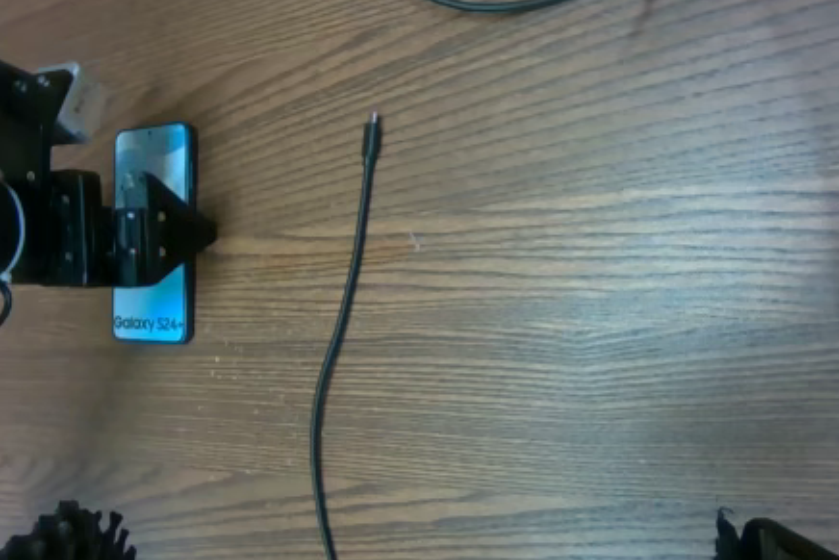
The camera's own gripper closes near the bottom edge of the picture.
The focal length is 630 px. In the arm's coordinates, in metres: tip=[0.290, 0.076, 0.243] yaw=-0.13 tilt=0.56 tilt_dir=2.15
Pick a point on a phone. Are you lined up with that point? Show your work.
Phone: pixel (154, 149)
Spot straight below the gripper: (618, 380)
Error right in the image ≈ -0.322 m
Error up in the image ≈ 0.151 m
Image right, in the arm's axes = (cos(yaw), sin(yaw)) = (cos(-0.13), sin(-0.13)) = (0.992, -0.130)
Image up, in the arm's axes = (-sin(yaw), cos(yaw)) = (0.130, 0.992)
Move = error right * image right + error up * image up = -0.322 * (0.992, -0.130) + 0.151 * (0.130, 0.992) = (-0.300, 0.192) m
Target = tip + move = (0.290, 0.076) + (-0.300, 0.192) = (-0.010, 0.268) m
Distance to move = sqrt((-0.300)^2 + 0.192^2) = 0.356 m
Lined up (within 0.02 m)? 0.356 >= 0.02, so no
